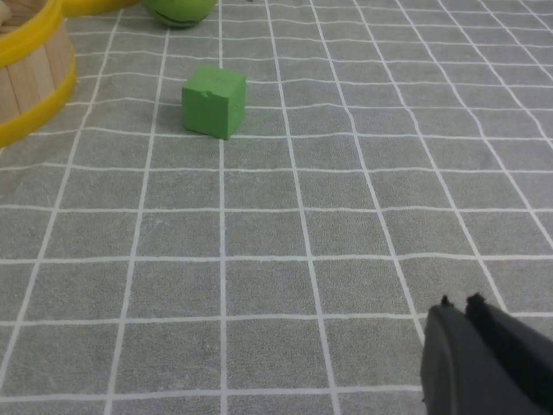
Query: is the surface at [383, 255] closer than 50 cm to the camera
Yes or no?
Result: Yes.
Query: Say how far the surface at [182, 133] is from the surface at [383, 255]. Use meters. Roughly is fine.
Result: ~0.17 m.
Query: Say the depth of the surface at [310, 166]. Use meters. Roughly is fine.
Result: ~0.35 m.
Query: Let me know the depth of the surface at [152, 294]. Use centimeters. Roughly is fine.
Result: ~26 cm.
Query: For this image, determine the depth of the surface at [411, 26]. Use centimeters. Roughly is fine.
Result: ~54 cm.
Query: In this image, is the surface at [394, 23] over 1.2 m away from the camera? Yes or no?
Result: No.
